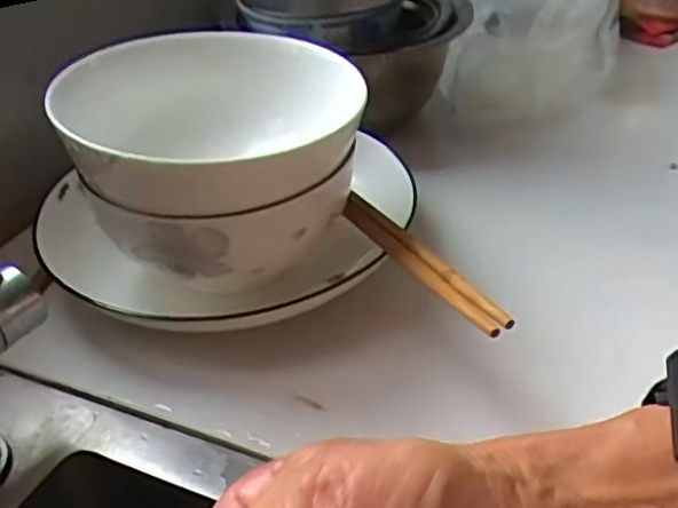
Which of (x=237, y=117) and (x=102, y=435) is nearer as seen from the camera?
(x=102, y=435)

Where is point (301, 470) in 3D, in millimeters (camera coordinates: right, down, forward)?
(-11, 65, 213)

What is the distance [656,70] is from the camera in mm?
646

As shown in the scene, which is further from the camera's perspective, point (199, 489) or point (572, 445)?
point (199, 489)

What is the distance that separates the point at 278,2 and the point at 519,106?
0.181m

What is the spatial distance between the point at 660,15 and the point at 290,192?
57.0 centimetres

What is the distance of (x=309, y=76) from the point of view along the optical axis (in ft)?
1.215

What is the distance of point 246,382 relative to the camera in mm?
322

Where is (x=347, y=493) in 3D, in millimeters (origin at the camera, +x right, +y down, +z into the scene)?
(2, 70, 207)

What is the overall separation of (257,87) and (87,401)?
0.178 meters

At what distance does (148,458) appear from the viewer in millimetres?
296

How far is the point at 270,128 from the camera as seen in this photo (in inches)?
14.72

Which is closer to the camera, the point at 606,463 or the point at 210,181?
the point at 606,463

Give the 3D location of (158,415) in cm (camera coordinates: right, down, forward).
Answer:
(-7.9, 7.1, 31.5)

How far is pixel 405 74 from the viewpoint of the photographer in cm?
46.7

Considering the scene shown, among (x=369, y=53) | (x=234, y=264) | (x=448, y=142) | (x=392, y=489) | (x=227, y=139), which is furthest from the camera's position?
(x=448, y=142)

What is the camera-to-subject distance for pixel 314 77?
368mm

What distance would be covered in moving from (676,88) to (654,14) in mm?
124

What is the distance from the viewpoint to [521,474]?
22.6 centimetres

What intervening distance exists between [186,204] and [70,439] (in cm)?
11.5

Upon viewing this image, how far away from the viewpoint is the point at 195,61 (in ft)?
1.212

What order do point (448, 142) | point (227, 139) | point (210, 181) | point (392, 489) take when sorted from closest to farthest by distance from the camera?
point (392, 489) → point (210, 181) → point (227, 139) → point (448, 142)

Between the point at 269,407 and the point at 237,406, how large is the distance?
0.014 m
